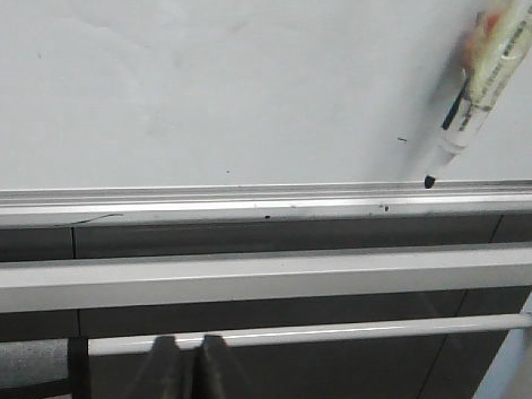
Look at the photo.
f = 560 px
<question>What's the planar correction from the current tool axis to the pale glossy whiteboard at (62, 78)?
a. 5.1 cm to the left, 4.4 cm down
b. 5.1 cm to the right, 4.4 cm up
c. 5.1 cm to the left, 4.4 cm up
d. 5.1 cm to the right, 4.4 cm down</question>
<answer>c</answer>
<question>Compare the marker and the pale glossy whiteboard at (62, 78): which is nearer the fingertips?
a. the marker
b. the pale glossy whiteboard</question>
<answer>b</answer>
